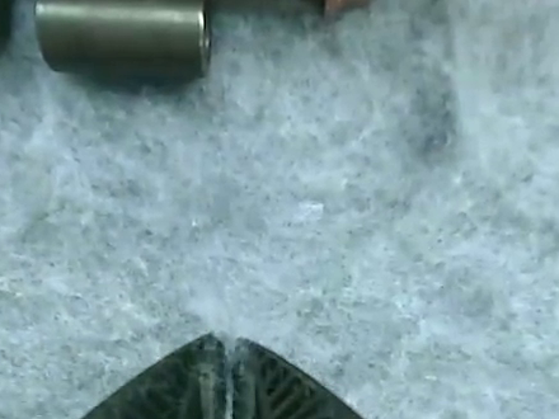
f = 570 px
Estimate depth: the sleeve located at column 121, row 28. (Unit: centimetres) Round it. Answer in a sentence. I'd estimate 12 cm.
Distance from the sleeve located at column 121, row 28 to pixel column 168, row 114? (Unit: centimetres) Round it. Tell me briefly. Roughly 2 cm.
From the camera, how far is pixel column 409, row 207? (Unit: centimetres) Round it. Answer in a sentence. The camera is 14 cm from pixel column 409, row 207.
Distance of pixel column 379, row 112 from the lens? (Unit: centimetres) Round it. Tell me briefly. About 13 cm from the camera.
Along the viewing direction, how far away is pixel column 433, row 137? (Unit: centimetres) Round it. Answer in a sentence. Pixel column 433, row 137 sits about 13 cm away.
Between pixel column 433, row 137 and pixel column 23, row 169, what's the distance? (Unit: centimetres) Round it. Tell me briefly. Just about 10 cm.
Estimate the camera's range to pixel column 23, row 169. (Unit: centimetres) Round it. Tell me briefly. Depth: 14 cm.
